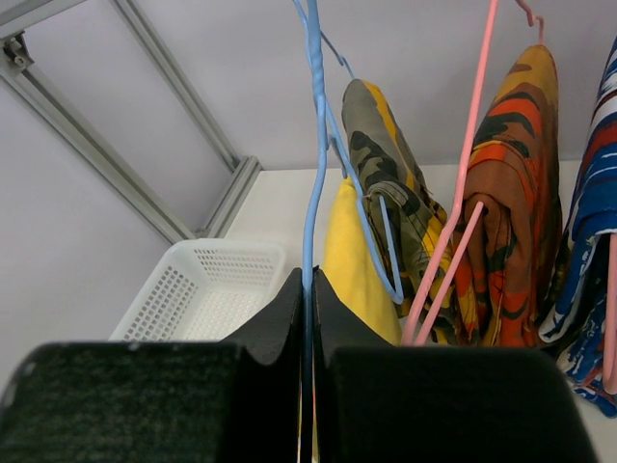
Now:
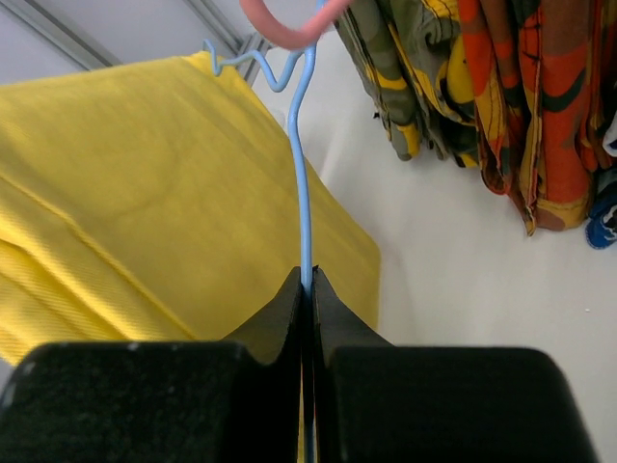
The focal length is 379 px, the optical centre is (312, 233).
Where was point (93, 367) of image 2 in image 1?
on the gripper
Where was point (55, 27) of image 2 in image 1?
[95, 151]
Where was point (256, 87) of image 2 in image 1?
[248, 202]
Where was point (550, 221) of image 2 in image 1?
hidden
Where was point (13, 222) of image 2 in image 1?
hidden
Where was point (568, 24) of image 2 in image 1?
[520, 280]
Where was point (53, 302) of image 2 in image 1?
out of view
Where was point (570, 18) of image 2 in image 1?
[522, 278]
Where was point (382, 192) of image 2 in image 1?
hidden
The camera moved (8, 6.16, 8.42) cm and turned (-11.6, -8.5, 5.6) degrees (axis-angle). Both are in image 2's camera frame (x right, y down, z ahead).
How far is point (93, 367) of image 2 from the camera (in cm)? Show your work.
Same point in image 1: it moves with the camera, so can't triangulate
Depth by eye ≈ 3.4 cm
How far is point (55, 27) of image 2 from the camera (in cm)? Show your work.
Same point in image 1: (95, 151)
Lens distortion: small
Corrected for the turn = (95, 151) rotated by (11.6, 8.5, -5.6) degrees = (144, 95)
Shift in x = 144 − 55 = 89 px
Pixels from centre = 144 − 312 = -168 px
Depth = (focal length × move right − pixels from centre × move ahead) ÷ shift = (379 × 8 − (-168) × 8.42) ÷ 89 = (3032 − (-1414.56)) ÷ 89 = 4446.56 ÷ 89 = 50.0 cm
